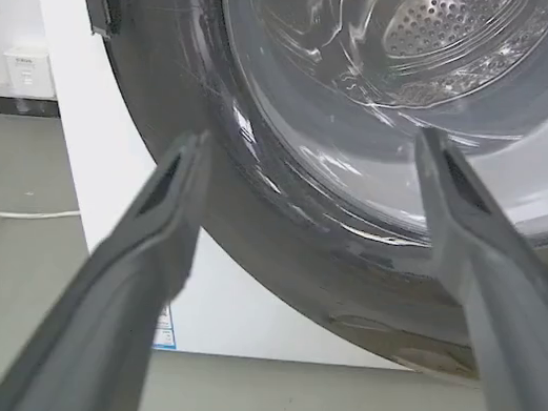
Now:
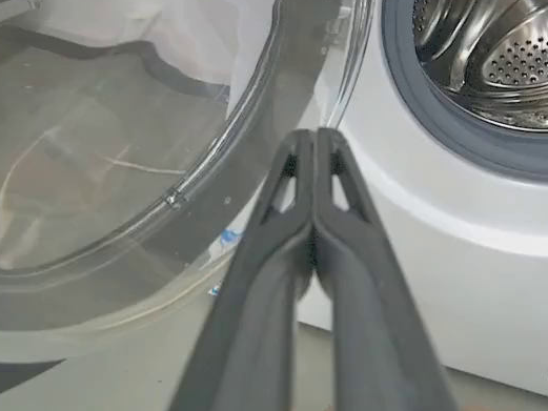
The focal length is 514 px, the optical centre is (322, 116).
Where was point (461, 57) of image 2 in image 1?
[355, 37]
